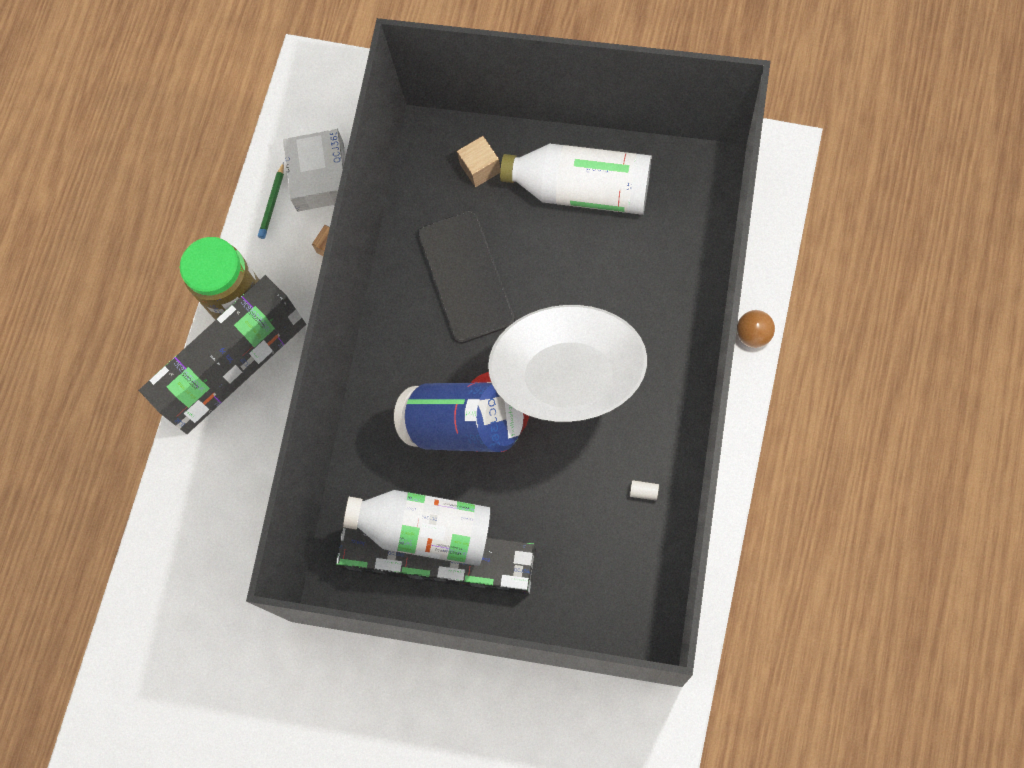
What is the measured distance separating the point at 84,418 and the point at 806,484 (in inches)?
45.13

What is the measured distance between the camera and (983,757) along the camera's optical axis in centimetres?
181.1

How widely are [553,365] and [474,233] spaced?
9.14 inches

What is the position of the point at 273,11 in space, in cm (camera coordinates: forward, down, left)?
(225.1, -65.6, 42.0)

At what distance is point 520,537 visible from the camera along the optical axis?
1.310 m

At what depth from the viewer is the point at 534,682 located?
127.1cm

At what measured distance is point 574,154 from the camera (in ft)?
4.469

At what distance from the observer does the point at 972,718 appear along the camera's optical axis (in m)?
1.827

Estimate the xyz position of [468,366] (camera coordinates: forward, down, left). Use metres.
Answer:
(1.368, -0.019, 0.047)

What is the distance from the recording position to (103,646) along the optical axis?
1313 mm

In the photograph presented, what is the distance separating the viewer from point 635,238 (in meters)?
1.395

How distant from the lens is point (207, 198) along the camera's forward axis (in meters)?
2.156

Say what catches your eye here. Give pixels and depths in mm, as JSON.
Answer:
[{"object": "plate", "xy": [567, 363], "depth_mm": 1243}]

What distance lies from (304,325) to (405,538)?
1.002 feet

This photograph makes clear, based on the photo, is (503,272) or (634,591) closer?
(634,591)

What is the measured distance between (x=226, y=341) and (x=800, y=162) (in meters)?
0.651

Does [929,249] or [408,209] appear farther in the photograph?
[929,249]
